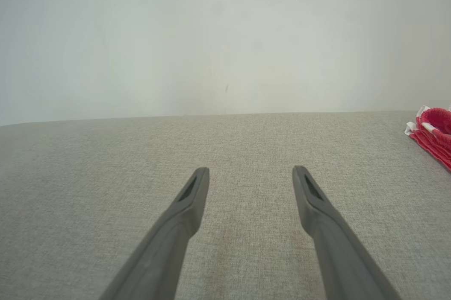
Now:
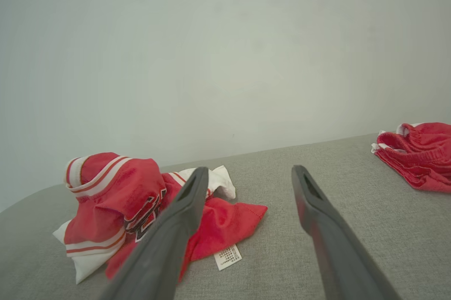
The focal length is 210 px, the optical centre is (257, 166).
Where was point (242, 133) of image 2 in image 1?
[236, 89]
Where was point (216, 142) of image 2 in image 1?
[203, 96]
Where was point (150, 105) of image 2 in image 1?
[121, 35]
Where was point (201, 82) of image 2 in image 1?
[190, 11]
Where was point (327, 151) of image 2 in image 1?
[344, 124]
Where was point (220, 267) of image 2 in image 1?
hidden
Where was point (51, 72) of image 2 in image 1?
out of view
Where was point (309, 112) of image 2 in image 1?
[323, 73]
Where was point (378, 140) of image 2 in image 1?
[421, 117]
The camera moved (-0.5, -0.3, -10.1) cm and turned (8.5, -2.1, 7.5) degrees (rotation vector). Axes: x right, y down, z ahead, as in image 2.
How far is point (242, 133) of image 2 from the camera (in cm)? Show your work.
Match in image 1: (236, 89)
Lens distortion: small
Without the rotation = (236, 89) rotated by (-8.5, 2.1, -7.5) degrees = (237, 126)
Parallax in y = 126 − 133 = -7 px, too small to triangulate
Estimated depth ≈ 61.6 cm
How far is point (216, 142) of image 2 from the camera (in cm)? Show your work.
Match in image 1: (203, 96)
Lens distortion: small
Without the rotation = (203, 96) rotated by (-8.5, 2.1, -7.5) degrees = (207, 136)
Parallax in x = 207 − 216 = -9 px, too small to triangulate
Estimated depth ≈ 63.4 cm
